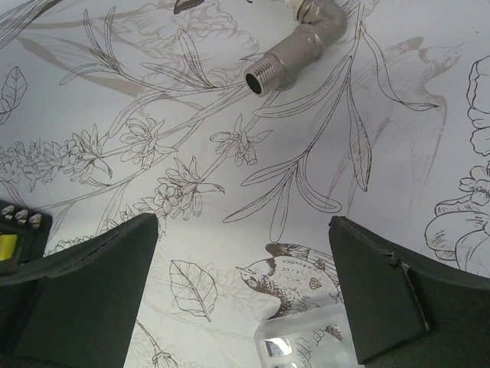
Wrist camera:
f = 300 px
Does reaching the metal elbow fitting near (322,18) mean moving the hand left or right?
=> right
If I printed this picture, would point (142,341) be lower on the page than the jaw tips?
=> yes
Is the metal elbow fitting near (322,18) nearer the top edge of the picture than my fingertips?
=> yes
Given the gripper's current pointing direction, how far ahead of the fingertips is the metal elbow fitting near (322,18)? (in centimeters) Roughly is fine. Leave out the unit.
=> 13
